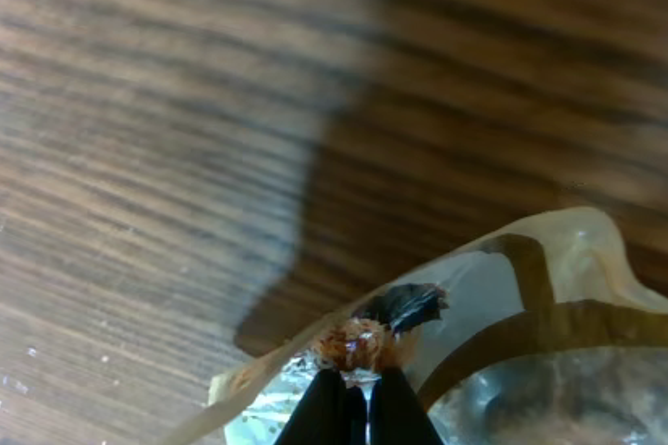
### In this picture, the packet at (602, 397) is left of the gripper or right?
Right

